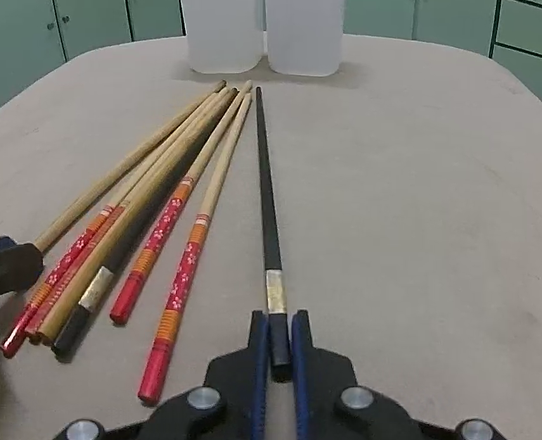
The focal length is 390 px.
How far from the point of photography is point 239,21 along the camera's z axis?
0.313 m

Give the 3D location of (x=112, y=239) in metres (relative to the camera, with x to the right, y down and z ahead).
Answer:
(-0.071, 0.009, 0.165)

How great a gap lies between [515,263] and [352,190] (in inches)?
3.44

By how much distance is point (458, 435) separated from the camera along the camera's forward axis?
63 millimetres

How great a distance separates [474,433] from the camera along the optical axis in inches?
2.41

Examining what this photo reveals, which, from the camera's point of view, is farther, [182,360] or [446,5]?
[446,5]

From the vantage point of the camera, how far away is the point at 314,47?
0.313 m

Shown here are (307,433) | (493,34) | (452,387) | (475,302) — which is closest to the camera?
(307,433)

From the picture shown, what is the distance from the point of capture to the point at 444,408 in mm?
102

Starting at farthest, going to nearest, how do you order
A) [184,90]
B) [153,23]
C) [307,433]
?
[153,23] > [184,90] > [307,433]

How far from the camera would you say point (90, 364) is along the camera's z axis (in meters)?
0.120

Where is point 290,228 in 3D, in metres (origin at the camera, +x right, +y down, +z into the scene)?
(0.008, 0.004, 0.171)

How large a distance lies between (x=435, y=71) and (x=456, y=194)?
0.714 feet

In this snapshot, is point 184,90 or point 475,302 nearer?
point 475,302

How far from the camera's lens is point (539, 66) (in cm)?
134.4

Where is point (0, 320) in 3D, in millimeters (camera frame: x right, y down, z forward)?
(-117, 42, 134)

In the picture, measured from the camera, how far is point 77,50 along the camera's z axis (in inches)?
56.93

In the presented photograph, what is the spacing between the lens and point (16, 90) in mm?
1253

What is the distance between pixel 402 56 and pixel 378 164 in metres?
0.242

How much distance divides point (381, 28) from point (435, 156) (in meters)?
1.702

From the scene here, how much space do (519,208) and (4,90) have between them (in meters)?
1.641

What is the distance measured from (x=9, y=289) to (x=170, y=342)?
3.10 inches

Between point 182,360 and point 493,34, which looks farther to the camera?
point 493,34
